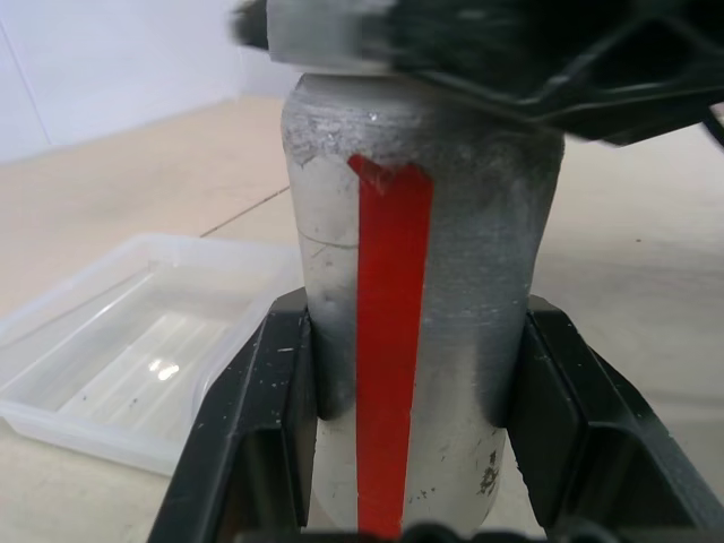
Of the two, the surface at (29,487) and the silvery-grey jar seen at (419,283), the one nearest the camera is the silvery-grey jar seen at (419,283).
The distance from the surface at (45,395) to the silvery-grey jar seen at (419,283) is 21.4 centimetres.
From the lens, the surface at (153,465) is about 16.4 centimetres away.
